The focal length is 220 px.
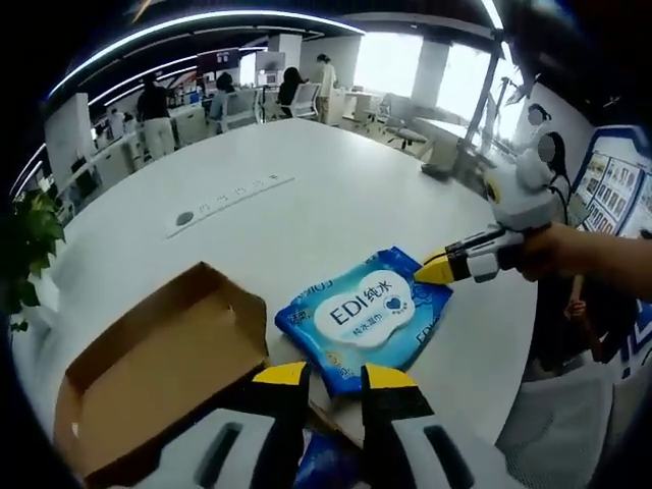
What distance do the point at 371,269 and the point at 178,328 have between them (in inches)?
9.01

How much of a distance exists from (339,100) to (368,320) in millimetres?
3984

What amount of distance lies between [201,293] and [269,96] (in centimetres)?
319.4

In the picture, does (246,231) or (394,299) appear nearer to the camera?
(394,299)

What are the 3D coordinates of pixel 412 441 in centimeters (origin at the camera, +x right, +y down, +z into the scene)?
(2.4, 5.5, 4.7)

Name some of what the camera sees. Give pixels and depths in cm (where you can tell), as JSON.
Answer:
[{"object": "small port strip", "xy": [228, 194], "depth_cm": 38.6}, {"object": "round white table", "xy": [336, 194], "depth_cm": 41.2}, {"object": "brown shoe box", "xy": [154, 372]}]

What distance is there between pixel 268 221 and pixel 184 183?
309 mm

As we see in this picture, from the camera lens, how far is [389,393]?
79 millimetres

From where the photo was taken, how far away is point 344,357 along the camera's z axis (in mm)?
176

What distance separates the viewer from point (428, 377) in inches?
7.96

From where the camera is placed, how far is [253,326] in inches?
5.25

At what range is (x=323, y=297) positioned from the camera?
219 mm

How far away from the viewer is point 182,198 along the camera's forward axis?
0.372 metres

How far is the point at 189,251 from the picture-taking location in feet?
0.921

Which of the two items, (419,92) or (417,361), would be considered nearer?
(417,361)

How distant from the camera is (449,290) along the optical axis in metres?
0.225

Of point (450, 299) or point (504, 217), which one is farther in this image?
point (450, 299)

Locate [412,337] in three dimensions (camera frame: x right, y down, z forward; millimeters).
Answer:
(72, 69, 189)
